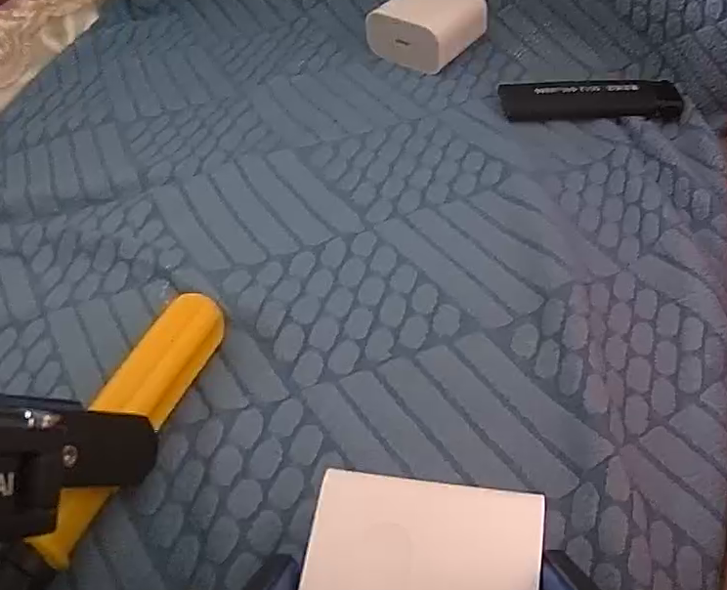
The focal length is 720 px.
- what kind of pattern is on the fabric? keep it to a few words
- stripes and rounded spots in patches
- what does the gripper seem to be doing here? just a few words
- holding a white block
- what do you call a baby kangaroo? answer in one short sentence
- a baby kangaroo is called a joey.
- Work out how far the black USB stick at (589, 99) is from the camera's viewpoint. [centimetres] Answer in a sentence.
- It's about 31 centimetres away.
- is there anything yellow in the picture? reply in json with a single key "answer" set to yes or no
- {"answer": "yes"}
- Check if the spot at pixel (725, 48) is closer to camera than the white charger block at (422, 586).
- Nope.
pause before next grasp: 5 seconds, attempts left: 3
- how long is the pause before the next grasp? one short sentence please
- the pause before the next grasp is 5 seconds.
